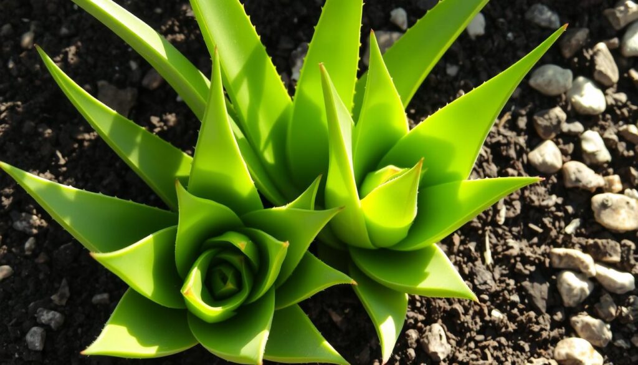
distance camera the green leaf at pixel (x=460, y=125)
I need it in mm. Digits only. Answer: 585
